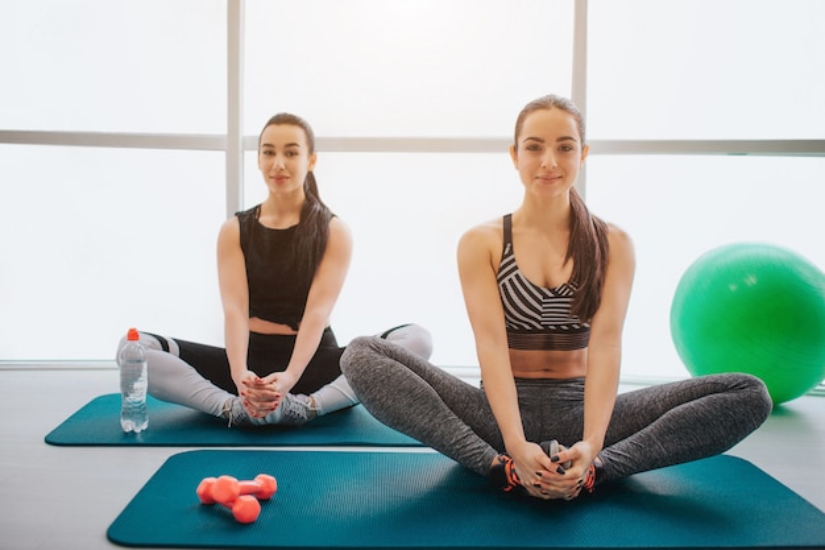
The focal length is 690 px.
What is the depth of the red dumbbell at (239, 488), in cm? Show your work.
Endpoints: (209, 490), (277, 487)
Actual size ≈ 13.9 cm
Size in the image = √((277 − 209)² + (490 − 487)²) = 68 px
Depth = focal length × actual size ÷ size in the image = 690 × 13.9 ÷ 68 = 141.0 cm
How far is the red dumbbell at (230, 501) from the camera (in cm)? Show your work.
Endpoints: (199, 482), (260, 513)
Actual size ≈ 13.2 cm
Size in the image = √((260 − 199)² + (513 − 482)²) = 68 px
Depth = focal length × actual size ÷ size in the image = 690 × 13.2 ÷ 68 = 133.9 cm
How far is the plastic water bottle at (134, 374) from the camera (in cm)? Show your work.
Endpoints: (131, 327), (136, 434)
Actual size ≈ 31.3 cm
Size in the image = √((136 − 131)² + (434 − 327)²) = 107 px
Depth = focal length × actual size ÷ size in the image = 690 × 31.3 ÷ 107 = 201.8 cm
